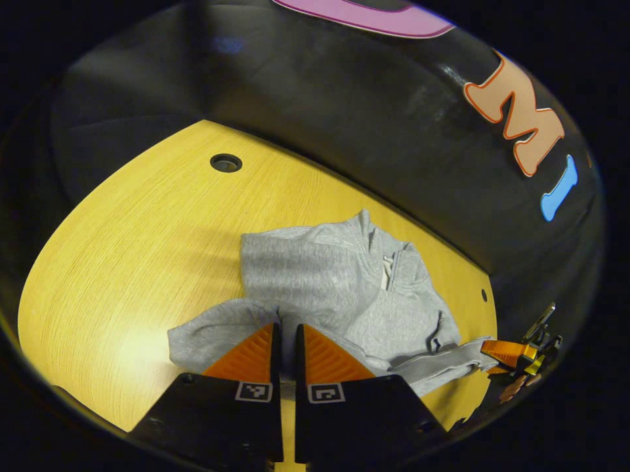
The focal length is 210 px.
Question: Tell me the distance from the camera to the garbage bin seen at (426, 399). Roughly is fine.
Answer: garbage bin not found

